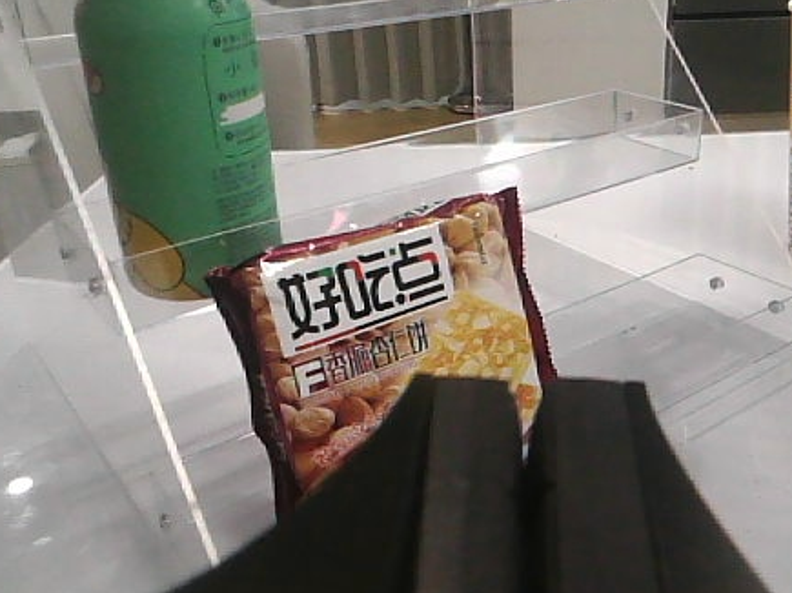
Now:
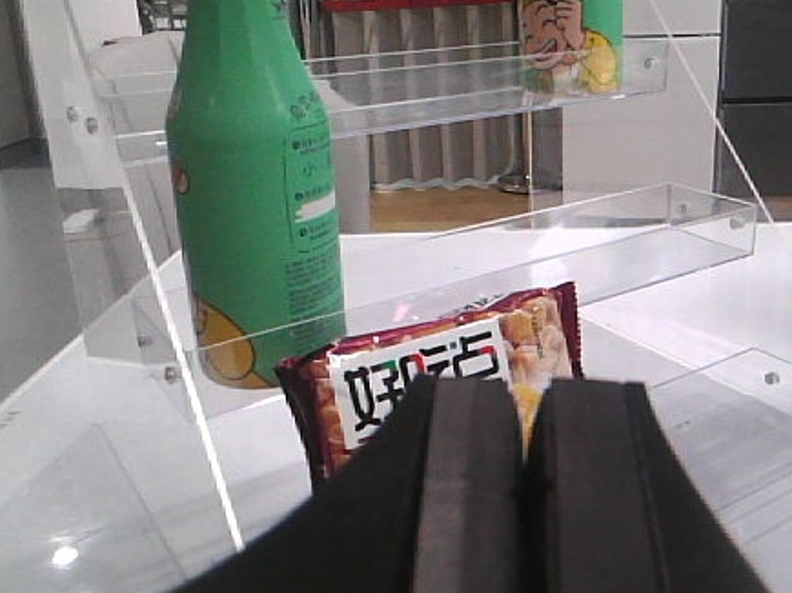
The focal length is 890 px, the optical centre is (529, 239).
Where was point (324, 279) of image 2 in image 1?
[255, 186]
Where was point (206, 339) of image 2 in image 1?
[132, 249]
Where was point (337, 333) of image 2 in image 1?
[271, 242]
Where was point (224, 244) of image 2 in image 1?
[146, 149]
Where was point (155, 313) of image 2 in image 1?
[79, 228]
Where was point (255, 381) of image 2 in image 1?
[186, 291]
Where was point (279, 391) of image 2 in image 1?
[211, 302]
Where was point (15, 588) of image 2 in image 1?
out of view
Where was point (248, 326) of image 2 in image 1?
[175, 235]
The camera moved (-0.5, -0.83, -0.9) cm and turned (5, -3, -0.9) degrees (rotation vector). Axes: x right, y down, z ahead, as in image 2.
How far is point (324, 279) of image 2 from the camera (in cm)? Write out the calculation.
In image 1: (255, 186)
Lens distortion: small
Corrected for the turn = (255, 186) rotated by (-5, 3, 0.9) degrees = (306, 260)
Parallax in y = 260 - 279 = -19 px
Pixels from centre = 260 - 239 = 21 px
Depth = (focal length * move down - pixels from centre * move ahead) / parallax = (890 * (-0.83) - 21 * (-0.9)) / (-19) = (-738.7 - (-18.9)) / (-19) = -719.8 / (-19) = 37.9 cm
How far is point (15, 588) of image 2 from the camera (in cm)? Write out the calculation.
In image 1: out of view, so can't triangulate
Depth by eye ~ 41.6 cm
